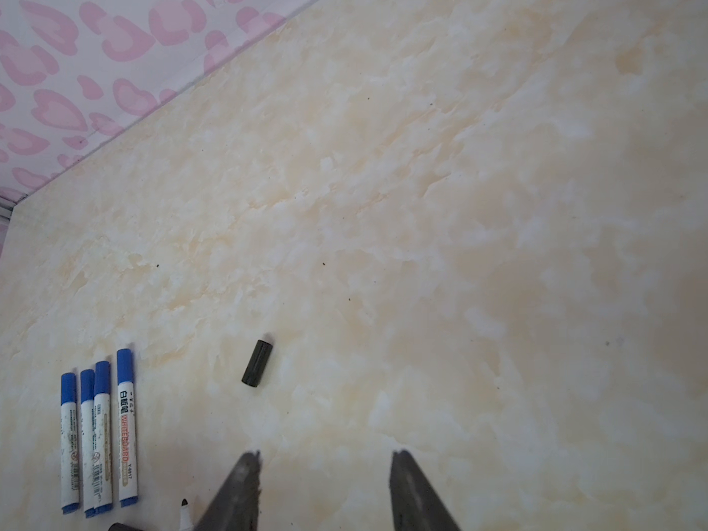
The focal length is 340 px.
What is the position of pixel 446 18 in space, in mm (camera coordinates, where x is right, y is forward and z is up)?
(80, 319, 205)

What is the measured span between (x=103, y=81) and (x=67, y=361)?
0.37 meters

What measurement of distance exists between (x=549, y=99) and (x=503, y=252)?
0.11m

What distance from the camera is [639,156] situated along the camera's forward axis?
22.5 centimetres

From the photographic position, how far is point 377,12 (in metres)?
0.36

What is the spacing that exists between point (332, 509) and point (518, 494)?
114 mm

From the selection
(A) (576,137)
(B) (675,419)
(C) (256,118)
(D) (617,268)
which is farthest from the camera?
(C) (256,118)

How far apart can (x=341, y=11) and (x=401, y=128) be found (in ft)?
0.58

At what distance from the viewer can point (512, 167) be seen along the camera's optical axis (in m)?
0.25

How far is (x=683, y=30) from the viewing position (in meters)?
0.24

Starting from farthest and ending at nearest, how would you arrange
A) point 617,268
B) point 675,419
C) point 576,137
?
point 576,137 → point 617,268 → point 675,419

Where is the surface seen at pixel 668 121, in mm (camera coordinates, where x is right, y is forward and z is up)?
(187, 226, 81)

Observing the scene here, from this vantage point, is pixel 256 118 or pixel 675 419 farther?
pixel 256 118

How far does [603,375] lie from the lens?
7.73 inches

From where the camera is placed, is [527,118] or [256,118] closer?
[527,118]

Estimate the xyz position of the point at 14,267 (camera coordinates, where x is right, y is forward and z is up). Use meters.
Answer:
(-0.568, 0.514, -0.003)

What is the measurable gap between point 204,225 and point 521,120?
0.31m

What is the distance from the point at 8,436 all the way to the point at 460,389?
54.5cm

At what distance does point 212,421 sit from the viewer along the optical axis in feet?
0.91

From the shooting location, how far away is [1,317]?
48.1 centimetres

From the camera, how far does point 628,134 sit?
232 mm

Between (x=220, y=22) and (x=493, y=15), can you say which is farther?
(x=220, y=22)

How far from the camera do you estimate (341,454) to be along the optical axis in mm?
231
